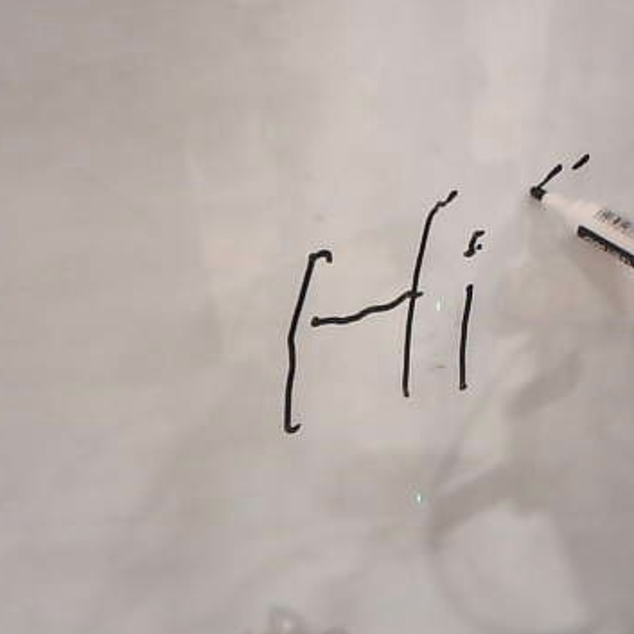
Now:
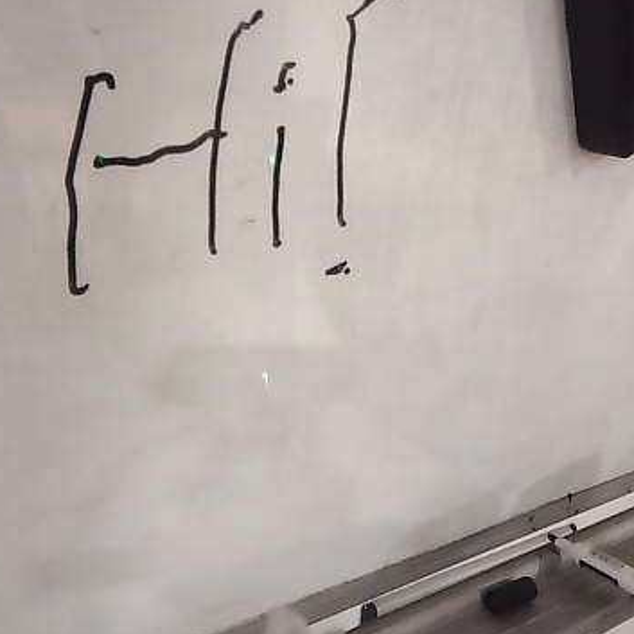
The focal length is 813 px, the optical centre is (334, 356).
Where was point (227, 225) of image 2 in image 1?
[419, 371]
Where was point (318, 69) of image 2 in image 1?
[504, 235]
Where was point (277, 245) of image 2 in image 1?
[463, 388]
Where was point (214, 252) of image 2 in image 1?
[407, 394]
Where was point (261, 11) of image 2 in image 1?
[455, 191]
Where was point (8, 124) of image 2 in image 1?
[246, 295]
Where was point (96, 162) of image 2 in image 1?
[312, 322]
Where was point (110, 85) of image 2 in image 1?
[328, 259]
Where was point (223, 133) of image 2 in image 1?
[419, 293]
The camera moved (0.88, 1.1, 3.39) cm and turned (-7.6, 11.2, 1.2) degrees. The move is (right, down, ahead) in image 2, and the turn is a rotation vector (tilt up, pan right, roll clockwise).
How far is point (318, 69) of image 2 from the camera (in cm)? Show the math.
Match in image 1: (504, 235)
Lens distortion: small
Without the rotation = (504, 235) rotated by (7.6, -11.2, -1.2) degrees = (341, 123)
Shift in y = 123 − 69 = 54 px
Pixels from centre = 123 − 356 = -233 px
Depth = (focal length × move down − pixels from centre × move ahead) ÷ shift = (813 × 1.1 − (-233) × 3.39) ÷ 54 = (894.3 − (-789.87)) ÷ 54 = 1684.17 ÷ 54 = 31.2 cm
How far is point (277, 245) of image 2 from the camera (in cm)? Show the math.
Match in image 1: (463, 388)
Lens distortion: small
Without the rotation = (463, 388) rotated by (7.6, -11.2, -1.2) degrees = (302, 279)
Shift in y = 279 − 245 = 34 px
Pixels from centre = 279 − 356 = -77 px
Depth = (focal length × move down − pixels from centre × move ahead) ÷ shift = (813 × 1.1 − (-77) × 3.39) ÷ 34 = (894.3 − (-261.03)) ÷ 34 = 1155.33 ÷ 34 = 34.0 cm
